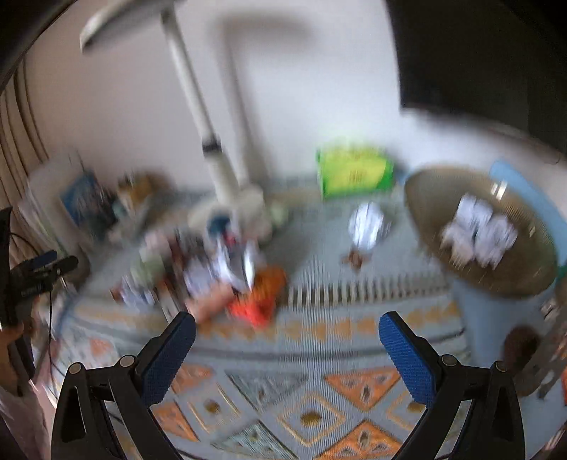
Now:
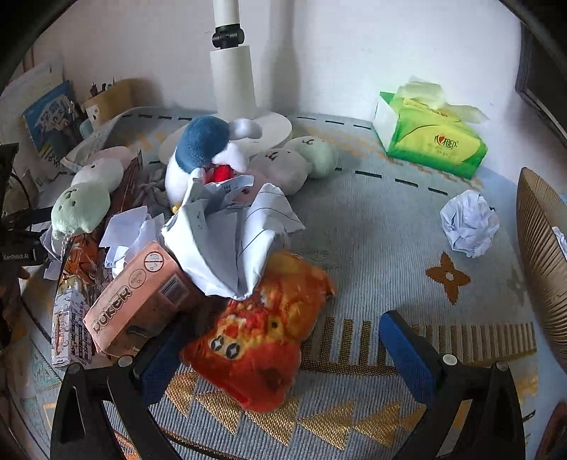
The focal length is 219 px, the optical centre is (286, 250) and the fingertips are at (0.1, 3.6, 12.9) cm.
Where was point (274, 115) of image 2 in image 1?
[252, 187]
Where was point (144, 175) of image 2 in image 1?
[184, 242]
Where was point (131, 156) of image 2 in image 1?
[170, 231]
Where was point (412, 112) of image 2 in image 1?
[332, 164]
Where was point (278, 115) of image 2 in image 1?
[254, 186]
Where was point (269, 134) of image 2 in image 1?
[251, 203]
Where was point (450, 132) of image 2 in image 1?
[360, 168]
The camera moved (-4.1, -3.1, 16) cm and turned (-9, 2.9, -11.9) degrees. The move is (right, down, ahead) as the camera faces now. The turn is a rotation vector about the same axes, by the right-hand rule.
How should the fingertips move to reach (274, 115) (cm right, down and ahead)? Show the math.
Match in image 1: (252, 187)
Lens distortion: too large to triangulate
Depth by eye ≈ 23.9 cm
Right of the camera ≈ -1.5 cm
Down from the camera ≈ -17.1 cm
Offset = (right, down, depth) - fingertips = (-1.5, -17.1, 23.9) - (0.1, 3.6, 12.9) = (-1.6, -20.7, 11.0) cm
If I closed now, would that point be between the fingertips? no
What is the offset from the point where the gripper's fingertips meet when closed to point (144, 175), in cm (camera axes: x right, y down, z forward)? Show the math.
Match in image 1: (184, 242)
Lens distortion: too large to triangulate
Depth by eye ≈ 18.0 cm
Right of the camera ≈ -14.5 cm
Down from the camera ≈ -7.7 cm
Offset = (right, down, depth) - fingertips = (-14.5, -7.7, 18.0) - (0.1, 3.6, 12.9) = (-14.6, -11.3, 5.1) cm
If I closed now, would that point be between the fingertips? no
